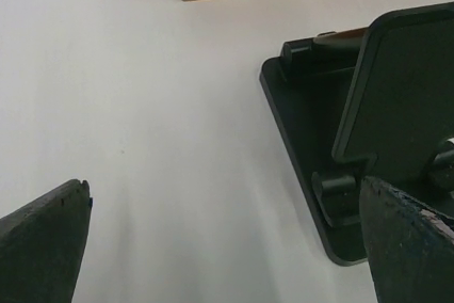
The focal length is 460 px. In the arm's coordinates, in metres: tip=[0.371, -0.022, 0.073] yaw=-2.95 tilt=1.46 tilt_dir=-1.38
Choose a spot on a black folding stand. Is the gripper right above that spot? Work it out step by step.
Black folding stand: at (391, 88)
Spot straight below the gripper: (222, 251)
Gap right in the picture ≈ 0.056 m
Gap up in the picture ≈ 0.029 m
Picture right, in the arm's axes = (cos(yaw), sin(yaw)) = (cos(-2.95), sin(-2.95)) = (-0.982, -0.190)
Picture up, in the arm's axes = (-sin(yaw), cos(yaw)) = (0.190, -0.982)
Move = gap right × picture right + gap up × picture up = 0.056 × (-0.982, -0.190) + 0.029 × (0.190, -0.982) = (-0.049, -0.039) m
Goal = tip + move = (0.371, -0.022) + (-0.049, -0.039) = (0.322, -0.061) m
Distance to move = √((-0.049)² + (-0.039)²) = 0.063 m
Lined up (within 0.02 m)? 0.063 ≥ 0.02, so no
